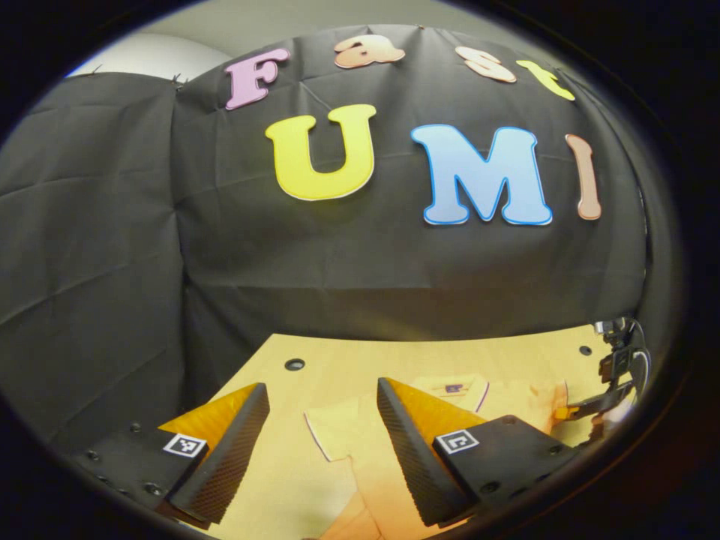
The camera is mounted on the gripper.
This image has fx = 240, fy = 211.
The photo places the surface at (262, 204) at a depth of 0.735 m.
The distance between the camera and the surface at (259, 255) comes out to 0.755 m.
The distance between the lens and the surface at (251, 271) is 0.763 m.
